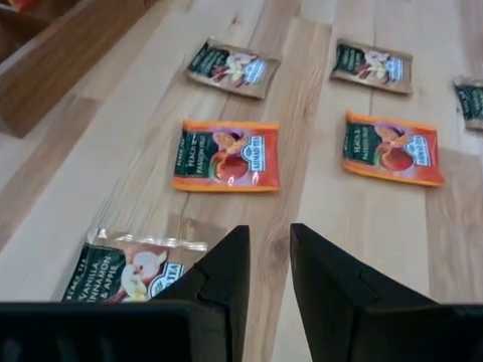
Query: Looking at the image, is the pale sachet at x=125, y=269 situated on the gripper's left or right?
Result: Left.
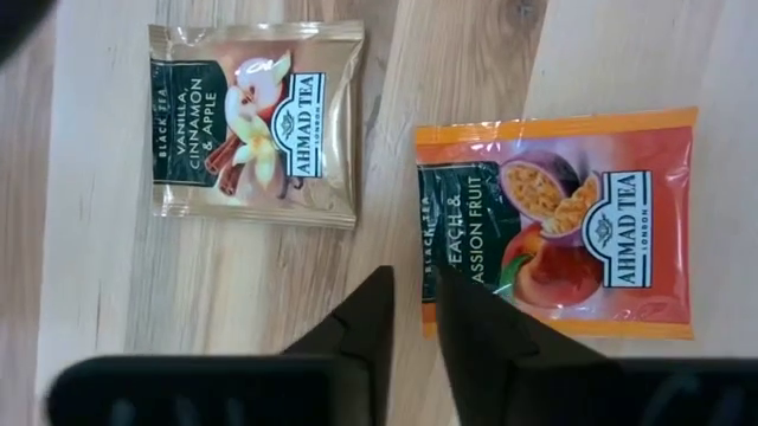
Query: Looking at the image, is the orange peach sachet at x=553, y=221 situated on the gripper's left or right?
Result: Right.
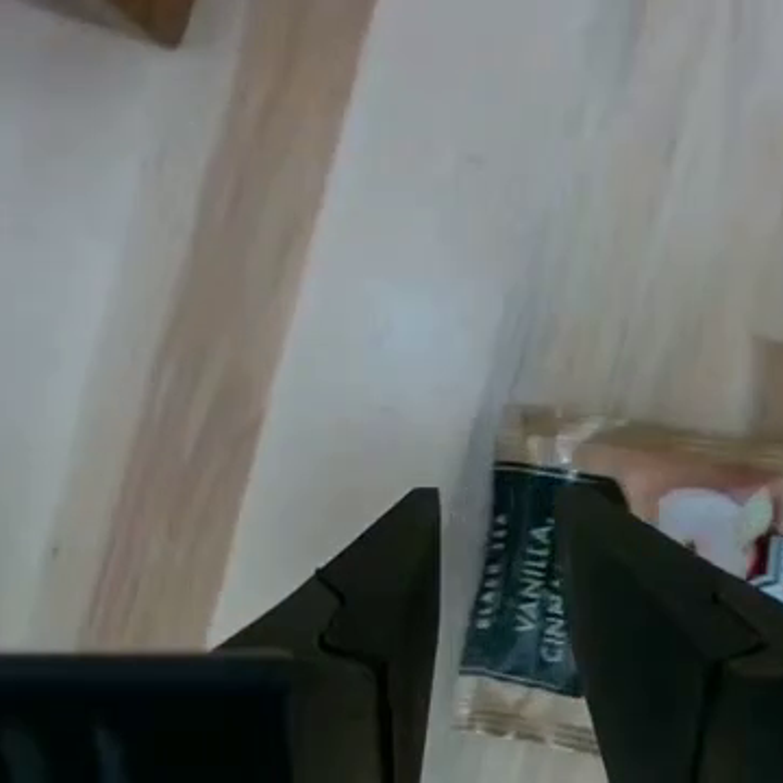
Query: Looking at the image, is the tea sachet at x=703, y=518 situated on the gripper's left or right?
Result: Right.
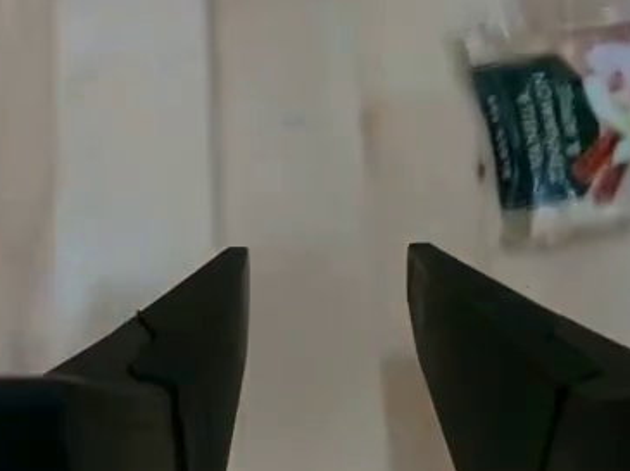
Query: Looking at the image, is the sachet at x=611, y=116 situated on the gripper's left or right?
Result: Right.
